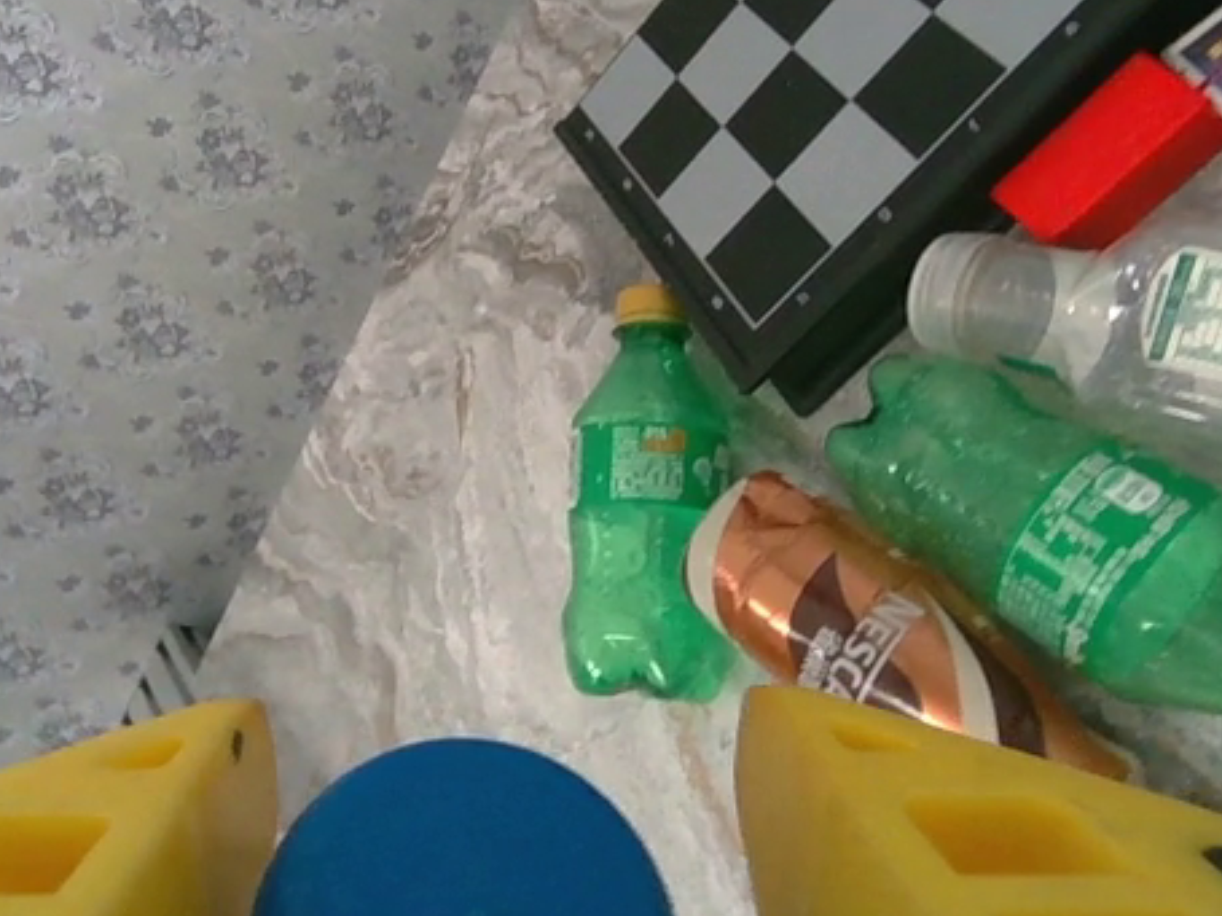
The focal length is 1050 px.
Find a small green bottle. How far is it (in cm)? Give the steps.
Position in the image: (645, 519)
Opposite edges: (648, 286), (648, 694)
Apparent size = 694 − 286 = 408 px
Real size ≈ 15.6 cm
Distance = focal length × real size / apparent size = 1050 × 15.6 / 408 = 40.1 cm
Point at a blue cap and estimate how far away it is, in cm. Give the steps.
Position in the image: (460, 882)
Opposite edges: (272, 863), (653, 863)
Apparent size = 653 − 272 = 381 px
Real size ≈ 2.7 cm
Distance = focal length × real size / apparent size = 1050 × 2.7 / 381 = 7.4 cm
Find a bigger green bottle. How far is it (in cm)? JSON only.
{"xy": [1081, 546], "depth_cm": 26.7}
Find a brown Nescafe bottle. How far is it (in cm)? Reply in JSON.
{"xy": [852, 640], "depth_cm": 30.9}
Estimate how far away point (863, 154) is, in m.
0.371
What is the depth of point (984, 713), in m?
0.290
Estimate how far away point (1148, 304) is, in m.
0.276
